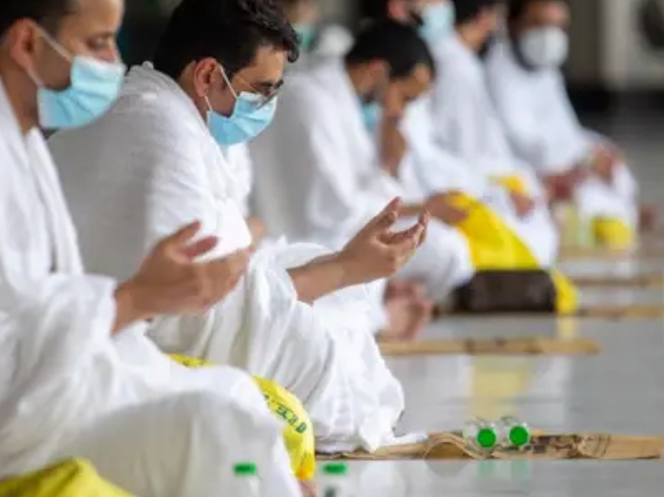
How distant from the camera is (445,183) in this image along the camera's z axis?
16202 mm

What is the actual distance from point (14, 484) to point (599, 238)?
12057 mm

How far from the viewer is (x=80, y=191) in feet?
30.3

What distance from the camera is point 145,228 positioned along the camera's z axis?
9046 mm

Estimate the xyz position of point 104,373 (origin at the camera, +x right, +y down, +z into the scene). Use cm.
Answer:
(-41, 23, 749)

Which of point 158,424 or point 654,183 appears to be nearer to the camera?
point 158,424

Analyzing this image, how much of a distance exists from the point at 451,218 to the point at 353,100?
3.76 feet

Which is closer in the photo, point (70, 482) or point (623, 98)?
point (70, 482)

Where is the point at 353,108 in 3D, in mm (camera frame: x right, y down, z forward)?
(74, -475, 14051)

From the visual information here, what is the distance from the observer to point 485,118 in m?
18.2

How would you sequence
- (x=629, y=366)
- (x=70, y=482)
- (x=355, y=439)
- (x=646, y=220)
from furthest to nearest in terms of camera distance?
(x=646, y=220) → (x=629, y=366) → (x=355, y=439) → (x=70, y=482)

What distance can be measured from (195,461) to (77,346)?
0.32 meters

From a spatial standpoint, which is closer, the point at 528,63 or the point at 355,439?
the point at 355,439

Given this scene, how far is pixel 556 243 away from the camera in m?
17.9

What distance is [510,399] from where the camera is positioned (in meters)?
11.1

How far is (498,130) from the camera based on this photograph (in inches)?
727

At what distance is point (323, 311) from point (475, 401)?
3.42 ft

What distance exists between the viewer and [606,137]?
1319 inches

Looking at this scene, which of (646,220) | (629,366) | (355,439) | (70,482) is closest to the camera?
(70,482)

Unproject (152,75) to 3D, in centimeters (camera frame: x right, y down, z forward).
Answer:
(-41, -39, 936)

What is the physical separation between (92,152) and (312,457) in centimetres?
98

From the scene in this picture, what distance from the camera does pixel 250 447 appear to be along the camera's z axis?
743cm

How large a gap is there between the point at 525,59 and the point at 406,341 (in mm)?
7101
